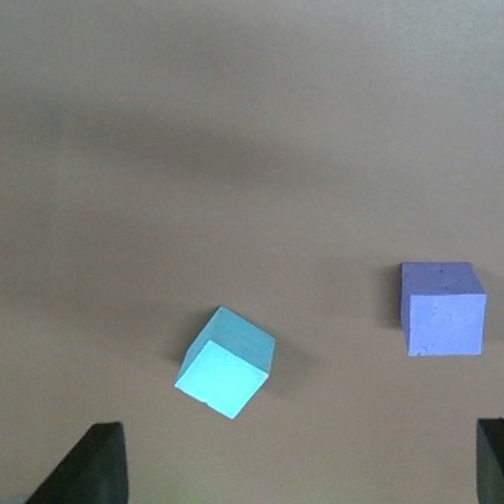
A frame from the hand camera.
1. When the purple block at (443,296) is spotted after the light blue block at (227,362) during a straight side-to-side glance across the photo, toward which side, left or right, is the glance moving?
right
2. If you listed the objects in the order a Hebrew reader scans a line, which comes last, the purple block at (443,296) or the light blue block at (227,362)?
the light blue block
